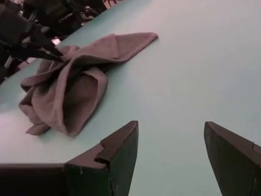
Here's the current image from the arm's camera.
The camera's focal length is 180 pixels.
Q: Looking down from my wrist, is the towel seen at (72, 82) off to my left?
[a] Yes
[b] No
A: a
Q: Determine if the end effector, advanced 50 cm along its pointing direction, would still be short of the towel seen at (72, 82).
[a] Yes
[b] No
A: b
